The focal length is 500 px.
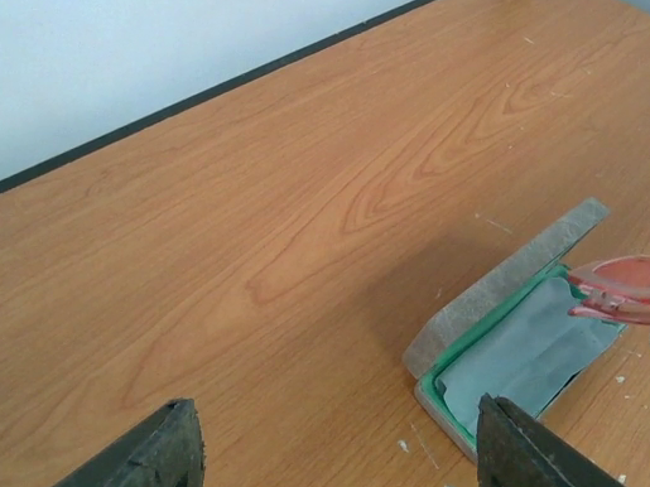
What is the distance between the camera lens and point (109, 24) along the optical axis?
15.81 inches

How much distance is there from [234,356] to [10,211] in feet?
0.694

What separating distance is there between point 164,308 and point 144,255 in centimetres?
4.9

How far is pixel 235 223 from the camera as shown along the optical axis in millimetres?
387

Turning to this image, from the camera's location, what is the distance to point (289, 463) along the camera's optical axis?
28.6 centimetres

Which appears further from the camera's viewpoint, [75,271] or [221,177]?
[221,177]

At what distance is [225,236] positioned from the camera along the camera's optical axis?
380mm

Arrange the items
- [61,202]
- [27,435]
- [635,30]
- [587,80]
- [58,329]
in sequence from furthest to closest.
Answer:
[635,30], [587,80], [61,202], [58,329], [27,435]

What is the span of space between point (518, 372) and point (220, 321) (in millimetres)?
204

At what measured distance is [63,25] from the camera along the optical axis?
0.377 m

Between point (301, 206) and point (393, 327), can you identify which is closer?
point (393, 327)

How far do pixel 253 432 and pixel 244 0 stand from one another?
0.395 m

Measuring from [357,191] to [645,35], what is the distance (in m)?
0.493

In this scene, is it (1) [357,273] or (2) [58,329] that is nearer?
(2) [58,329]

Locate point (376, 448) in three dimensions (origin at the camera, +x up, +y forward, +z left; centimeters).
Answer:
(-12.4, 29.5, -3.1)

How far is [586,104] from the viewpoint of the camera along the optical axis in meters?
0.528

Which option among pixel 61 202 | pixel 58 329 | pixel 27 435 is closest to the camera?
pixel 27 435

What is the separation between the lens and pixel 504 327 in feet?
1.097

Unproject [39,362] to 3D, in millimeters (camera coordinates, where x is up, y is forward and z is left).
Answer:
(-75, 308, 179)

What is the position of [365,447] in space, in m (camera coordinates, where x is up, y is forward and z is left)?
(-0.123, 0.295, -0.024)

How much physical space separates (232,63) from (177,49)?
0.228 ft

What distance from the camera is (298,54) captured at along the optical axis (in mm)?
554

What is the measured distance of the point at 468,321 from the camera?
258 millimetres
